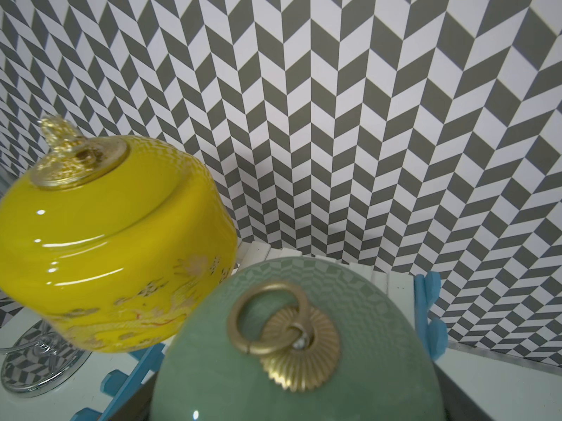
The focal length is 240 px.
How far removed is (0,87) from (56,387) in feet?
1.465

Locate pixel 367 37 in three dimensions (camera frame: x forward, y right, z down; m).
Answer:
(0.189, 0.067, -0.126)

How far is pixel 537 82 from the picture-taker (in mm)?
178

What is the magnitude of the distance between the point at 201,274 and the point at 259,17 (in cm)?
19.6

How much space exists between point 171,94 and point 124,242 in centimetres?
20.1

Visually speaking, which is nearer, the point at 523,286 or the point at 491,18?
the point at 491,18

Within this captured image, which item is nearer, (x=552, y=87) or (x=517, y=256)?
(x=552, y=87)

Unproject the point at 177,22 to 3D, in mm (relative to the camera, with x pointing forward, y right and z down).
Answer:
(218, -92, -158)

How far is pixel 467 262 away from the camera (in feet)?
0.970

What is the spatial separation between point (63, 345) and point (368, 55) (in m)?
0.632

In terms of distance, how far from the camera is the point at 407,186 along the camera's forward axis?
0.256m

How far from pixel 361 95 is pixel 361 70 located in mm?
19

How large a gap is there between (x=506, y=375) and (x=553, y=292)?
178 mm

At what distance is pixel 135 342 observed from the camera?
0.141 m

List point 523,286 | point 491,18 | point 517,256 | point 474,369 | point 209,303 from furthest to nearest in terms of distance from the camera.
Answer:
point 474,369
point 523,286
point 517,256
point 491,18
point 209,303

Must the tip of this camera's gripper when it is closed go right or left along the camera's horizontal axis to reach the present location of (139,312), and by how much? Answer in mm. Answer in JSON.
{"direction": "left", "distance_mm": 85}

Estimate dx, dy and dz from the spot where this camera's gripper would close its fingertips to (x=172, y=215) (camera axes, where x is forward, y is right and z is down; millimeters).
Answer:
(43, -68, -52)

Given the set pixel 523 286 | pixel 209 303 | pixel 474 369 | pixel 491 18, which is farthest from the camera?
pixel 474 369

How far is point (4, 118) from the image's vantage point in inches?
14.54

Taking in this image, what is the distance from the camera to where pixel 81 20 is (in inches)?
9.50

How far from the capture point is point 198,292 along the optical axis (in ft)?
0.506

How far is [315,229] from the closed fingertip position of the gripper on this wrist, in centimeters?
24.4

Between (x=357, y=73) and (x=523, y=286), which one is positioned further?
(x=523, y=286)

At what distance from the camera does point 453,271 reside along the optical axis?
0.310 metres

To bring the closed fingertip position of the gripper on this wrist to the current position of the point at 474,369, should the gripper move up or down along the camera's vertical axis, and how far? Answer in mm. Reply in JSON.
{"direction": "down", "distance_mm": 191}

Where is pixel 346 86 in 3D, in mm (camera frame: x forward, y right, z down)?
(213, 58, -103)

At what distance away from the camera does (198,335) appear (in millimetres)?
68
